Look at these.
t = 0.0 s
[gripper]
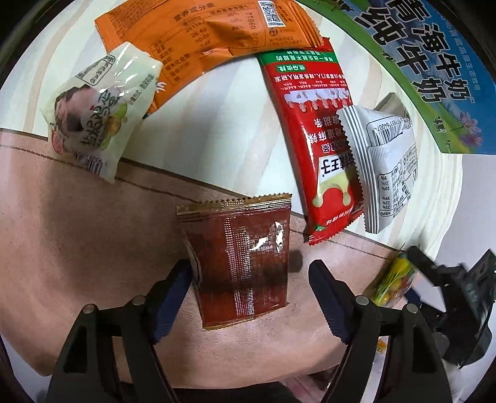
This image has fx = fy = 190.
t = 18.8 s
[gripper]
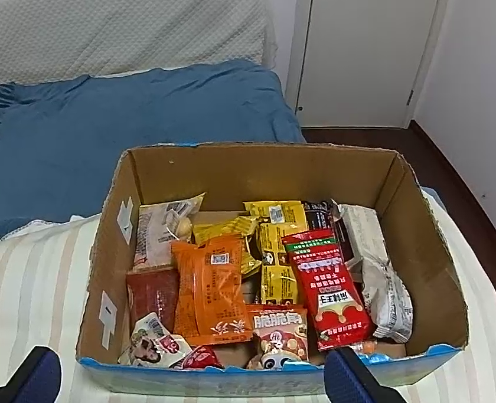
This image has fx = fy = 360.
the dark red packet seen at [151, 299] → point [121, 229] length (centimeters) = 8.2
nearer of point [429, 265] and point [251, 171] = point [429, 265]
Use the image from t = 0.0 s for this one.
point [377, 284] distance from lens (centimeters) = 15.0
